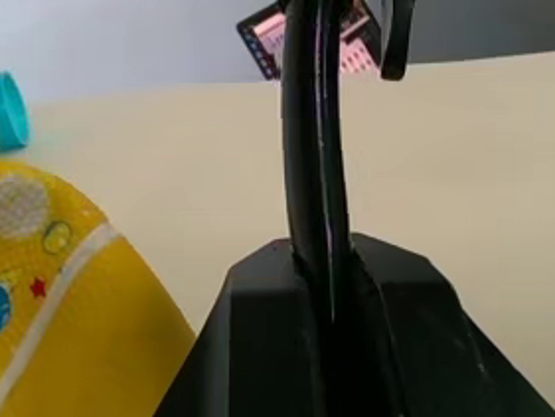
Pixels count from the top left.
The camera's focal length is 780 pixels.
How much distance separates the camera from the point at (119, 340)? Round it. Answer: 7 in
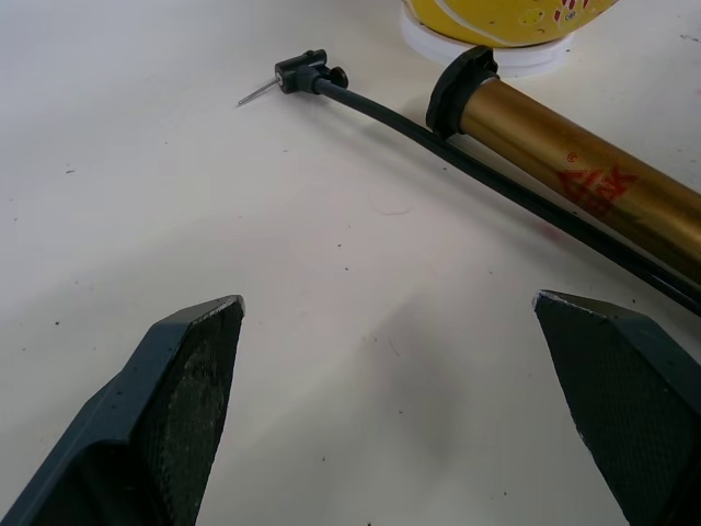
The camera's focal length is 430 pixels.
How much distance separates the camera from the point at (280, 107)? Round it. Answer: 9 in
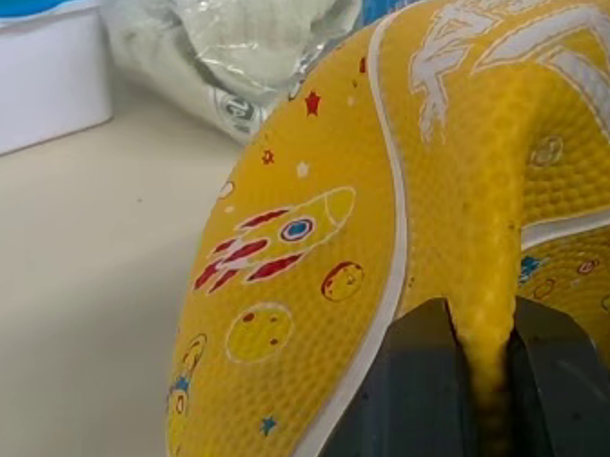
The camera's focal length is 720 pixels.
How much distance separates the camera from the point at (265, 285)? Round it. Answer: 5 in
